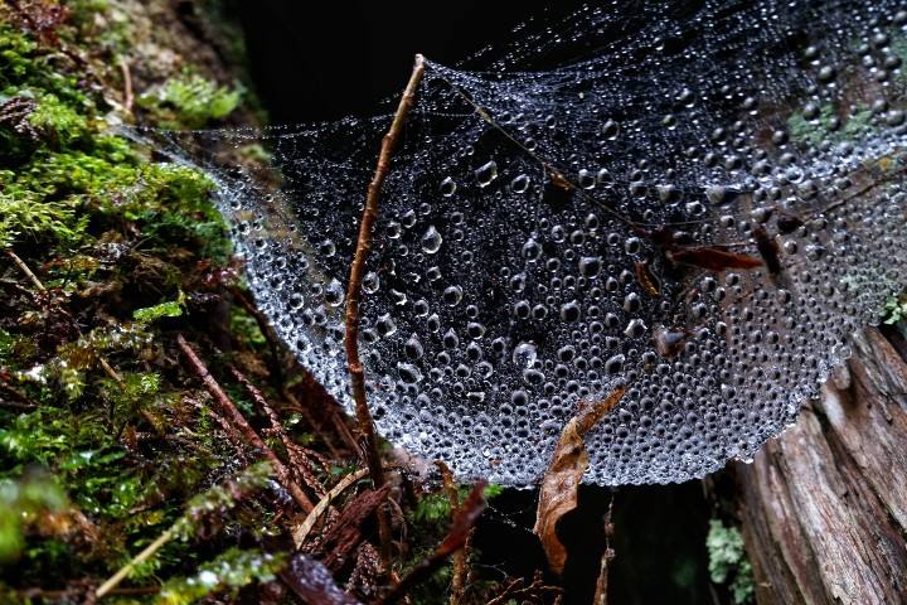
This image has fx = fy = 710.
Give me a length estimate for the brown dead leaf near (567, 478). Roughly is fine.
around 52 millimeters
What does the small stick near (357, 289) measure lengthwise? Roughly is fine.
around 120 millimeters
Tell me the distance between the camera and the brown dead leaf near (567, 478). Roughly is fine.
around 195 millimeters
